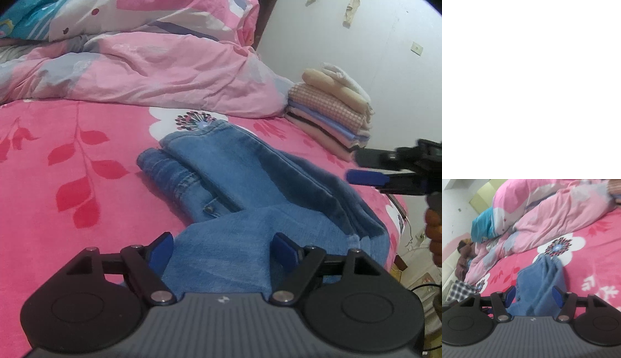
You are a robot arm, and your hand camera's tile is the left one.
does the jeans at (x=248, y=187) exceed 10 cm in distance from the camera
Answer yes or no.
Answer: yes
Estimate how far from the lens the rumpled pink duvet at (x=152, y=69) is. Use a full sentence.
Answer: Seen from the camera, the rumpled pink duvet at (x=152, y=69) lies at a depth of 43.6 cm.
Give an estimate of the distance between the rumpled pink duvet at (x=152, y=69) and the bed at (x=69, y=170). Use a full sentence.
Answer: The straight-line distance between the rumpled pink duvet at (x=152, y=69) and the bed at (x=69, y=170) is 36.2 cm.
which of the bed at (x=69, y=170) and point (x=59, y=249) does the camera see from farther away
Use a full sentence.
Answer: Between the bed at (x=69, y=170) and point (x=59, y=249), the object deeper in the scene is the bed at (x=69, y=170).
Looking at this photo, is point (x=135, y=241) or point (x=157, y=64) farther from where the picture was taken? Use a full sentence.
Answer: Ranking point (x=135, y=241) and point (x=157, y=64) by depth, the farther comes out as point (x=157, y=64).
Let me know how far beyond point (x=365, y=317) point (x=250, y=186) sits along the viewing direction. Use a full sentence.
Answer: In this image, point (x=250, y=186) is behind point (x=365, y=317) by roughly 17.2 cm.
